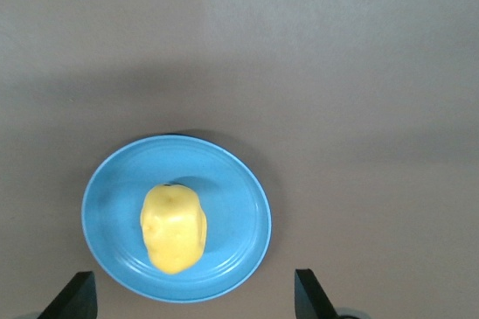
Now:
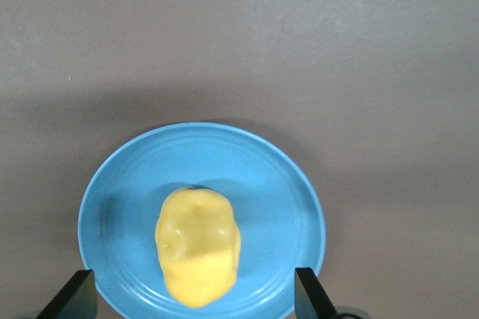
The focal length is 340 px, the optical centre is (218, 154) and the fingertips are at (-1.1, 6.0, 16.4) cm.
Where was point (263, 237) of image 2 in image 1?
[227, 220]
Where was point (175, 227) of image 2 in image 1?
[154, 214]
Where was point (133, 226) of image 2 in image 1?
[124, 213]
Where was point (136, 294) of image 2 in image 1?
[128, 265]
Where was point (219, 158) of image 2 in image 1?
[190, 160]
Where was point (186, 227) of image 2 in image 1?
[162, 214]
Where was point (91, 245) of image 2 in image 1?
[92, 229]
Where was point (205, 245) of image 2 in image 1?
[177, 227]
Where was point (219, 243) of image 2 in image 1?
[187, 226]
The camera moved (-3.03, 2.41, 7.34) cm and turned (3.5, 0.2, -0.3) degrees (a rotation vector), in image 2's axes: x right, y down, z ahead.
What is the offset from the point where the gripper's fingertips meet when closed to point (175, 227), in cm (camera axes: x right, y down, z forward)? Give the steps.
Match in image 1: (154, 214)
Lens distortion: small
With the camera's turn undone = (154, 214) rotated by (-3.5, -0.2, 0.3) degrees = (152, 235)
Parallax in x = 152 - 175 = -23 px
Pixels from centre = 152 - 218 = -66 px
Depth = (focal length × move right - pixels from centre × move ahead) / parallax = (340 × (-3.03) - (-66) × 7.34) / (-23) = (-1030.2 - (-484.44)) / (-23) = -545.76 / (-23) = 23.7 cm
Right of the camera = (x - centre x) × depth / focal length = (175 - 218) × 23.7 / 340 = -3.0 cm
Down from the camera = (y - centre y) × depth / focal length = (227 - 154) × 23.7 / 340 = 5.1 cm
Offset = (right, down, depth) - fingertips = (-3.0, 5.1, 23.7) - (-1.1, 6.0, 16.4) = (-1.9, -0.9, 7.3) cm
Between the fingers? no
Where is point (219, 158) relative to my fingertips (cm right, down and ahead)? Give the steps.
Match in image 1: (190, 160)
Lens distortion: small
With the camera's turn undone = (190, 160) rotated by (-3.5, -0.2, 0.3) degrees = (189, 181)
Parallax in x = 189 - 219 = -30 px
Pixels from centre = 189 - 218 = -29 px
Depth = (focal length × move right - pixels from centre × move ahead) / parallax = (340 × (-3.03) - (-29) × 7.34) / (-30) = (-1030.2 - (-212.86)) / (-30) = -817.34 / (-30) = 27.2 cm
Right of the camera = (x - centre x) × depth / focal length = (219 - 218) × 27.2 / 340 = 0.1 cm
Down from the camera = (y - centre y) × depth / focal length = (158 - 154) × 27.2 / 340 = 0.3 cm
Offset = (right, down, depth) - fingertips = (0.1, 0.3, 27.2) - (-1.1, 6.0, 16.4) = (1.2, -5.7, 10.8) cm
Between the fingers? no
